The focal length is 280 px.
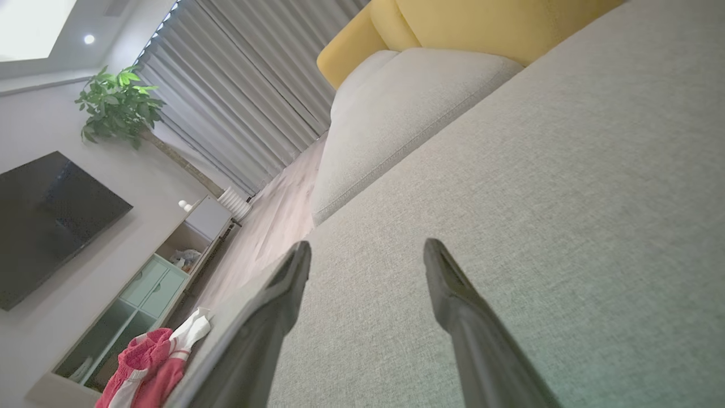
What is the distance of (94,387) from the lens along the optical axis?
1607mm

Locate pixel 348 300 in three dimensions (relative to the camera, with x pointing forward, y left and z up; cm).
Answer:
(26.3, 1.4, -7.0)

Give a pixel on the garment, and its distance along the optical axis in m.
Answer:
(153, 362), 0.415 m

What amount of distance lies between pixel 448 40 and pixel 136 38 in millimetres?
3808

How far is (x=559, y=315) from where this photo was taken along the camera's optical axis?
0.149 metres

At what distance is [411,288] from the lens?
0.728 feet

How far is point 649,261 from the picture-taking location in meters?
0.136

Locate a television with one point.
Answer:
[45, 221]

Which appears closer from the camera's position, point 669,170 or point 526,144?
point 669,170

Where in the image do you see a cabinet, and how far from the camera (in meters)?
(142, 289), 1.928 meters

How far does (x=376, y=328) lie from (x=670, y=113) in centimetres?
25.4

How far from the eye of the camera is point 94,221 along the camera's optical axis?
7.022 ft

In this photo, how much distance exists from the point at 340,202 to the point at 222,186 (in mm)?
3576

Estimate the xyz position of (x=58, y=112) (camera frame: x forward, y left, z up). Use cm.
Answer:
(244.8, 284.0, 106.6)

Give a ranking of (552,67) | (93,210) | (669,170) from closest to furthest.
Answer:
(669,170) < (552,67) < (93,210)

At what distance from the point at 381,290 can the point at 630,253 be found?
0.543ft

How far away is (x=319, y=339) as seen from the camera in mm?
257

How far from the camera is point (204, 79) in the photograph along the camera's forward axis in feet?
10.680

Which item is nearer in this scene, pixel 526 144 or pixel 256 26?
pixel 526 144

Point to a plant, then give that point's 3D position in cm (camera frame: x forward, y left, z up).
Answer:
(116,105), at (247.0, 225.7, 111.5)

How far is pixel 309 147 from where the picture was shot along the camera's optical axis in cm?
370.1
